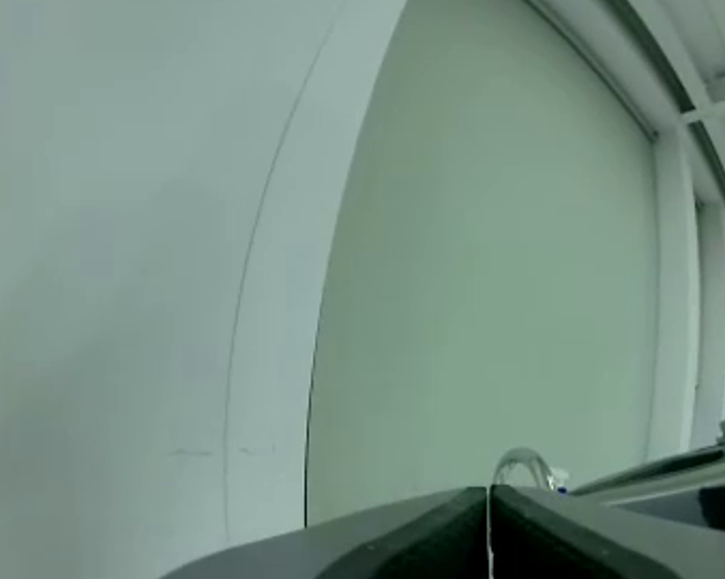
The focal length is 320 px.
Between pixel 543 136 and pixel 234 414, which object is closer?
pixel 234 414

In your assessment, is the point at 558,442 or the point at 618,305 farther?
the point at 618,305

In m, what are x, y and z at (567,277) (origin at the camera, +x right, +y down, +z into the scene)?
(0.576, -0.051, 0.806)

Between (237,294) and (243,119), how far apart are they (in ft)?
0.71

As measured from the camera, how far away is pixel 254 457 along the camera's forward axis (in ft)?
1.17

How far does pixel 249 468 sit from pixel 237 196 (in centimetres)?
30.6

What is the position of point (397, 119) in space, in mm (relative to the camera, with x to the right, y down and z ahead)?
(55, -356, 663)

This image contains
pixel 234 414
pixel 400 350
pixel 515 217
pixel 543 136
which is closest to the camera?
pixel 234 414

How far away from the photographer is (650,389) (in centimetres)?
97.7

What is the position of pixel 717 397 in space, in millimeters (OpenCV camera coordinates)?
(2261, 665, 1176)

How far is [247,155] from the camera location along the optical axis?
0.41 metres

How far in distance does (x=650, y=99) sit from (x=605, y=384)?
1.50 m

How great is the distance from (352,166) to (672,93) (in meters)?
1.90

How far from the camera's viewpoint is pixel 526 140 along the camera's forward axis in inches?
31.97

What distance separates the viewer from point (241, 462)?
35.2 centimetres

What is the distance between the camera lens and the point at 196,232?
1.238 ft

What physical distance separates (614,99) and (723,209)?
156.6cm

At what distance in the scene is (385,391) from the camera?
56.9cm

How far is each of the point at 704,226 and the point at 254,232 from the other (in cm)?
283.0

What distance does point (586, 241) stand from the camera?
87.1cm

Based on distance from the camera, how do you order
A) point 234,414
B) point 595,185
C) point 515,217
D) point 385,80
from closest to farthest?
point 234,414 → point 385,80 → point 515,217 → point 595,185

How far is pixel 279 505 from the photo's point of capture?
0.35 metres

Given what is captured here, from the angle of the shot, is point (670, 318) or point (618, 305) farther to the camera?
point (670, 318)
